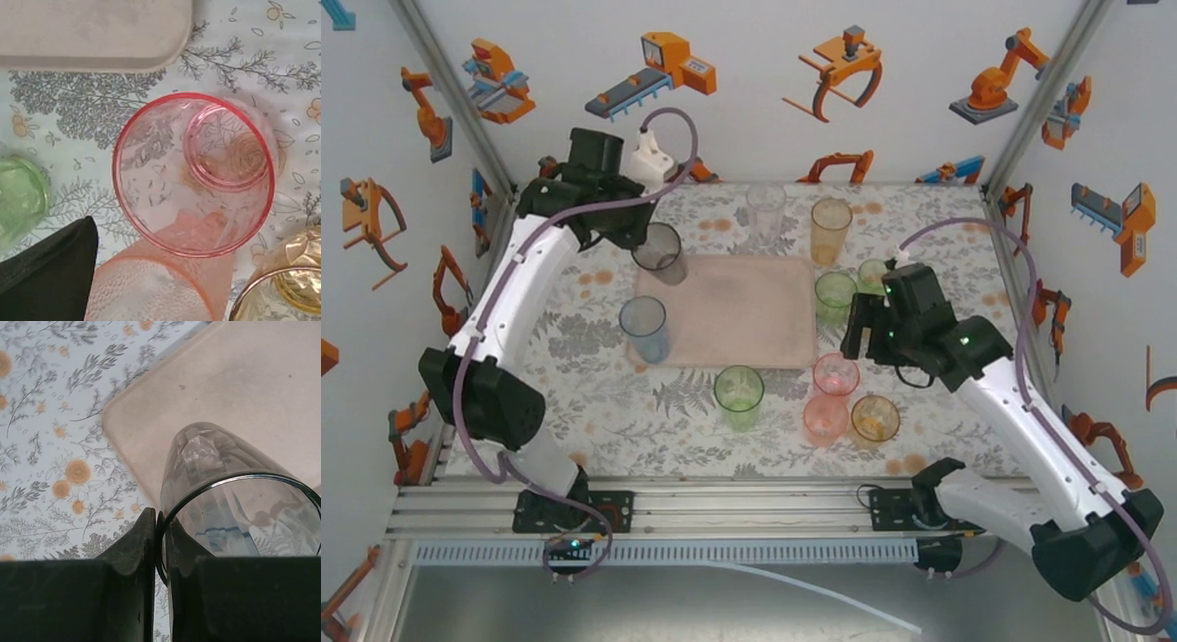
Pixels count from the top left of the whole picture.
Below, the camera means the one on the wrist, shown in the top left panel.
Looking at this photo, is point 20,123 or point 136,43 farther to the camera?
point 20,123

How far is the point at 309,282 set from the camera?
0.310 m

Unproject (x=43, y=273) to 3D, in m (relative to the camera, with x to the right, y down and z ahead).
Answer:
(-0.025, 0.025, 0.108)

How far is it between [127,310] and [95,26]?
0.187 metres

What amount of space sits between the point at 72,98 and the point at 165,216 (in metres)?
0.129

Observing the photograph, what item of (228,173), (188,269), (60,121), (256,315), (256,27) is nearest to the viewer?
(188,269)

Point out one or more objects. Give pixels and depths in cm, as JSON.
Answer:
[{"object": "pink tumbler", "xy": [193, 173], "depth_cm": 32.8}]

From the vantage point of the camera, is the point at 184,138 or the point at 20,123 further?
the point at 20,123

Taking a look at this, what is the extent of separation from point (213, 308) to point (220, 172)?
10.5 centimetres

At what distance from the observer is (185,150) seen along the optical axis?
0.325 m

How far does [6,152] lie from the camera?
1.255ft

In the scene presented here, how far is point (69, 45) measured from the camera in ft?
1.113

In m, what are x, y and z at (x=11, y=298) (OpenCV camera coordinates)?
(-0.028, 0.026, 0.093)

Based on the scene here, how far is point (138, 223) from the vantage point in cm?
25.1

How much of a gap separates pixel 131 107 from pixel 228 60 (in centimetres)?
7.6

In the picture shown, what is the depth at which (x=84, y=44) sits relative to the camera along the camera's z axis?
1.099 ft

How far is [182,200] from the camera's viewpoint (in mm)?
296

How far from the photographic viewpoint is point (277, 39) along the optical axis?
0.952ft
